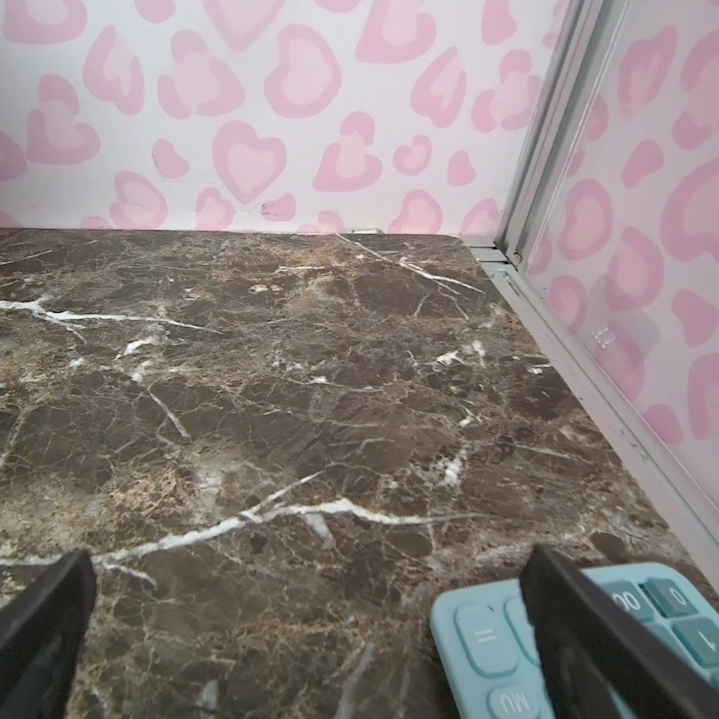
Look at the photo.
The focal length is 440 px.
Where does the teal calculator at 638,647 sit laterally compared with the fingertips?
a) right by 2.0 inches
b) left by 2.0 inches
Answer:
a) right by 2.0 inches
